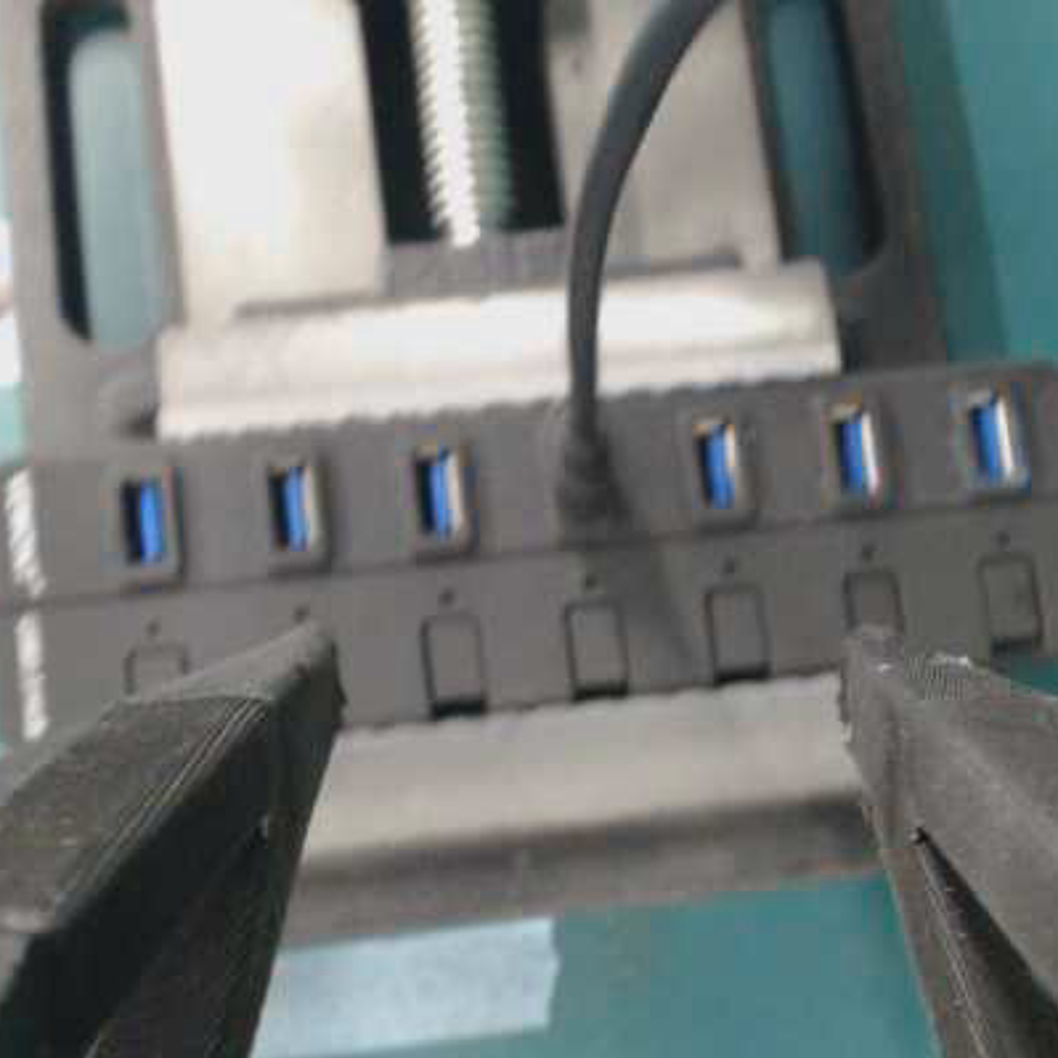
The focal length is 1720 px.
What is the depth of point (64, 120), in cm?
31.4
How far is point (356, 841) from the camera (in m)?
0.245
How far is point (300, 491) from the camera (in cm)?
25.1
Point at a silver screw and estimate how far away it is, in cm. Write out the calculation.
Location: (462, 125)
Edge pixels: (420, 125), (501, 116)
Size in the image = √((501 - 420)² + (125 - 116)²) = 81 px
True size ≈ 1.3 cm
Depth = focal length × true size / size in the image = 1720 × 1.3 / 81 = 27.6 cm
